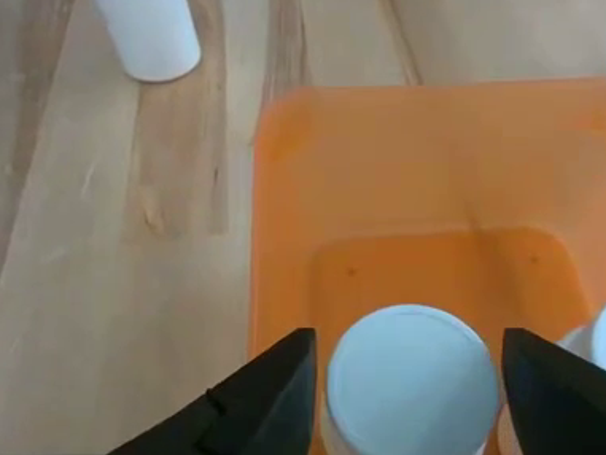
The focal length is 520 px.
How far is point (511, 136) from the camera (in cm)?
18.6
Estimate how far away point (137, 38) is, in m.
0.242
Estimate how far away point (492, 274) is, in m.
0.205
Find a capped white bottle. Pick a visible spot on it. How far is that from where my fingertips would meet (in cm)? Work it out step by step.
Where the fingertips would meet: pixel (421, 359), depth ≈ 10.9 cm
Capped white bottle: pixel (407, 388), depth ≈ 10.0 cm
Forward = object depth - fingertip depth = 10.0 - 10.9 = -0.9 cm
Right of the fingertips ≈ -0.3 cm
Down from the fingertips ≈ 0.4 cm
Total distance = √(forward² + right² + down²) = √((-0.9)² + (-0.3)² + 0.4²) = 1.0 cm
